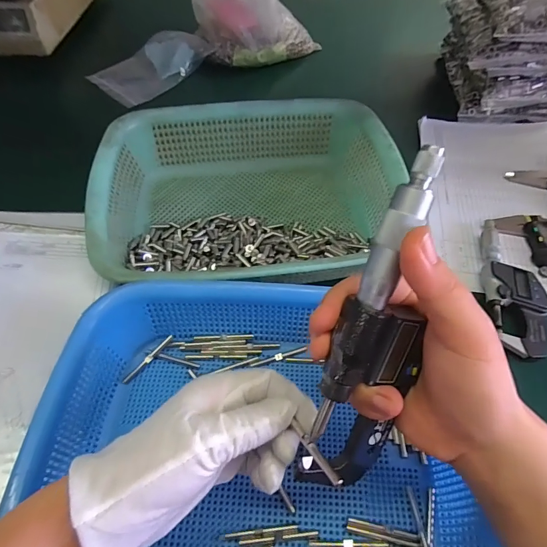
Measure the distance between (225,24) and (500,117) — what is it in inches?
17.08

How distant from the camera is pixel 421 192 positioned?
16.2 cm

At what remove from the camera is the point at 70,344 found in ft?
0.884

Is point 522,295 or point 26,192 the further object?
point 26,192

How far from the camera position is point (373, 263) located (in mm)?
173

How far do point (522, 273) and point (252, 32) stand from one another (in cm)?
50.8

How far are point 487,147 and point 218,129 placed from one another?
354mm

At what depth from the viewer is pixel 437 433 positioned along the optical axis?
7.32 inches

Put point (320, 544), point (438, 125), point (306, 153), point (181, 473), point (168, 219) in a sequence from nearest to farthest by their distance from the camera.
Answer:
point (181, 473) < point (320, 544) < point (168, 219) < point (306, 153) < point (438, 125)

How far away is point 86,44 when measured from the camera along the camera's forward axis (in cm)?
96.8

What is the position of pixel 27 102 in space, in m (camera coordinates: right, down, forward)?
(-0.693, -0.482, 1.064)

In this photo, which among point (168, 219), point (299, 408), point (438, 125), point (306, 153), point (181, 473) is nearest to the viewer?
point (181, 473)

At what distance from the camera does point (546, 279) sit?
392mm

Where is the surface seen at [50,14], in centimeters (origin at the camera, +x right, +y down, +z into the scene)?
(-35.0, -40.8, 59.4)

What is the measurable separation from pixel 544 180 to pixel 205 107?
0.422 m

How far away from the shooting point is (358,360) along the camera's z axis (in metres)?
0.182

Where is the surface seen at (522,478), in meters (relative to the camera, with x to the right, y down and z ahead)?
(0.114, 0.094, 0.173)

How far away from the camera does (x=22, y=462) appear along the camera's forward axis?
226 mm

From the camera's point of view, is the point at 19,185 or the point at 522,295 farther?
the point at 19,185

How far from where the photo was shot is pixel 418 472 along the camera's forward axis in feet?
0.936

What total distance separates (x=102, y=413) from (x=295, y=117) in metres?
0.362

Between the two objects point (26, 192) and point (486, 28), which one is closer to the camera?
point (486, 28)

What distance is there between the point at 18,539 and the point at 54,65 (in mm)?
1265
